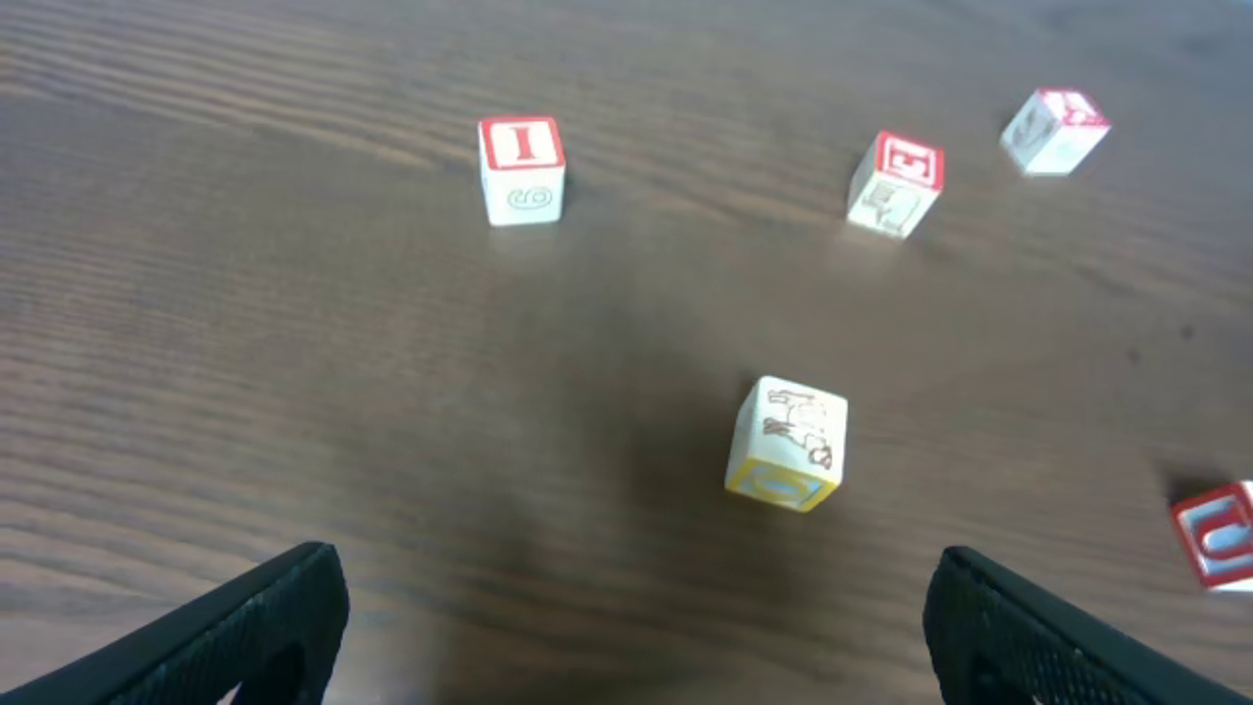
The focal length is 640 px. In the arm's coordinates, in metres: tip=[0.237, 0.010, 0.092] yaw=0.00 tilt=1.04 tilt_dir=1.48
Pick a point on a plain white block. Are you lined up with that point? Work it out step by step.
Plain white block: at (1060, 126)
Where the gripper would land, going straight down: (569, 665)
Gap right in the picture ≈ 0.224 m
Gap up in the picture ≈ 0.243 m
Picture right, in the arm's axes = (cos(yaw), sin(yaw)) = (cos(0.00), sin(0.00)) = (1.000, 0.000)
Picture up, in the arm's axes = (-sin(yaw), cos(yaw)) = (0.000, 1.000)
Move = gap right * picture right + gap up * picture up = 0.224 * (1.000, 0.000) + 0.243 * (0.000, 1.000) = (0.224, 0.243) m
Target = tip + move = (0.237, 0.010) + (0.224, 0.243) = (0.461, 0.253) m
Length of the move = sqrt(0.224^2 + 0.243^2) = 0.330 m
Lined up (within 0.02 m)? 0.330 >= 0.02, so no
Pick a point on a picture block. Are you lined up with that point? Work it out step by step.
Picture block: at (1210, 517)
Where the gripper would land, going straight down: (569, 665)
Gap right in the picture ≈ 0.224 m
Gap up in the picture ≈ 0.052 m
Picture right, in the arm's axes = (cos(yaw), sin(yaw)) = (cos(0.00), sin(0.00)) = (1.000, 0.000)
Picture up, in the arm's axes = (-sin(yaw), cos(yaw)) = (0.000, 1.000)
Move = gap right * picture right + gap up * picture up = 0.224 * (1.000, 0.000) + 0.052 * (0.000, 1.000) = (0.224, 0.052) m
Target = tip + move = (0.237, 0.010) + (0.224, 0.052) = (0.461, 0.062) m
Length of the move = sqrt(0.224^2 + 0.052^2) = 0.230 m
Lined up (within 0.02 m)? 0.230 >= 0.02, so no
